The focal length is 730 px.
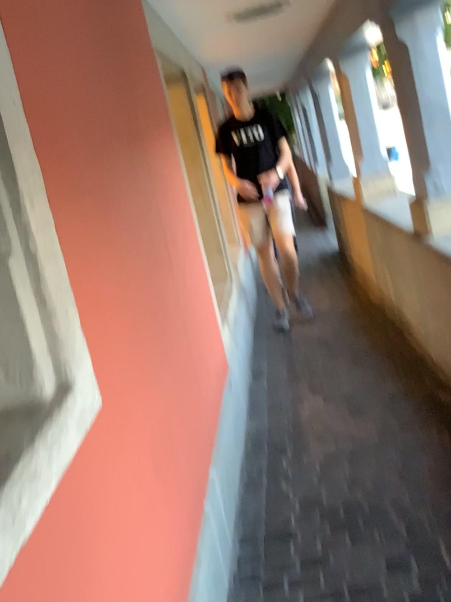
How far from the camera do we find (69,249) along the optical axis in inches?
59.0

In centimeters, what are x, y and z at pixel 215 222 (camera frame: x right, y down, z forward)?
(-7, -51, 467)

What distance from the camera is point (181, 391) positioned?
235 centimetres

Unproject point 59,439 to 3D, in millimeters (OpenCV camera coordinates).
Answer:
(-280, 232, 1233)

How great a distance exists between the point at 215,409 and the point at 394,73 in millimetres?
1937

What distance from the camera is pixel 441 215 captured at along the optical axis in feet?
11.6

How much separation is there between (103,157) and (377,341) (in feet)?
9.83

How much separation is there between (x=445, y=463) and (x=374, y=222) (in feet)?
7.87

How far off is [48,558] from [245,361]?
310cm

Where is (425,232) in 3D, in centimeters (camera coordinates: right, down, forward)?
(99, -34, 362)

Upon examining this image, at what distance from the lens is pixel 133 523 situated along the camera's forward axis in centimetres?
154

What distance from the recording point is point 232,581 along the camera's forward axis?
2.37 meters

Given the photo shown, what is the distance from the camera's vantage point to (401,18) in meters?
3.50

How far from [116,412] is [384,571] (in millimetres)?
1147

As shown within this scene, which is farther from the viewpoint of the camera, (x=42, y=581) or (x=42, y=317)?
(x=42, y=317)

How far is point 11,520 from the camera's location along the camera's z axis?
39.3 inches

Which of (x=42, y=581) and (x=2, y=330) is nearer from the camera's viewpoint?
(x=42, y=581)

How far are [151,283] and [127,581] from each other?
966 mm

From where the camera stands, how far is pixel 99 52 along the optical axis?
203 cm

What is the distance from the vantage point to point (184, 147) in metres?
4.32
